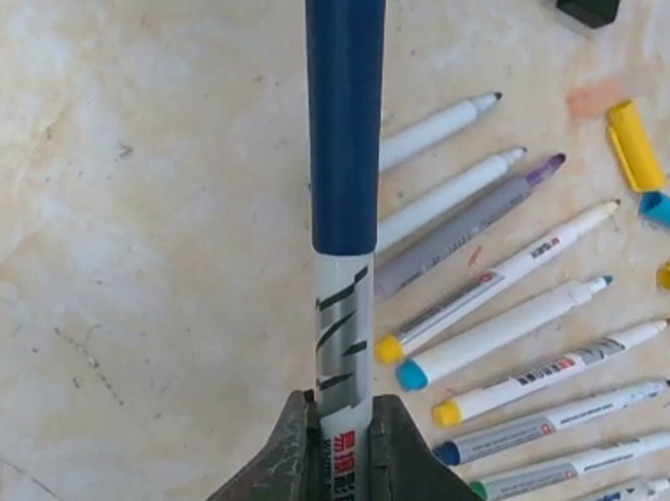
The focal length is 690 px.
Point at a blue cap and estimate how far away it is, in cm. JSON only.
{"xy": [344, 7], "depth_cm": 10.1}
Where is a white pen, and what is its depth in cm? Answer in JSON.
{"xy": [414, 139], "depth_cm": 25.2}
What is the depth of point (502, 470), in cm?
29.9
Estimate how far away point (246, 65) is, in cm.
22.6
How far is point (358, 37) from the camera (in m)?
0.103
